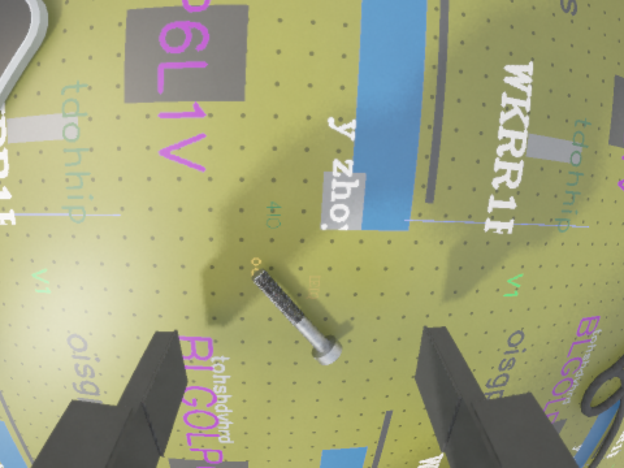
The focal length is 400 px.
(1) I'm trying to tell which is farther from the camera, the bolt at pixel (323,345) or the surface at (377,35).
Solution: the bolt at pixel (323,345)
(2) what is distance of the surface at (190,414) to the camera
Answer in inches. A rough figure will do. Don't use digits.
Solution: five inches
(3) What distance is the surface at (239,235) from the camera at? Answer in inches. A rough figure will do. Don't use digits.
Solution: four inches
(4) Say the depth of the surface at (332,157). Answer in inches. A rough figure will do. Don't use digits.
Solution: four inches
(5) depth from camera for the surface at (518,215)
Answer in inches. A rough figure will do. Don't use digits.
Solution: five inches
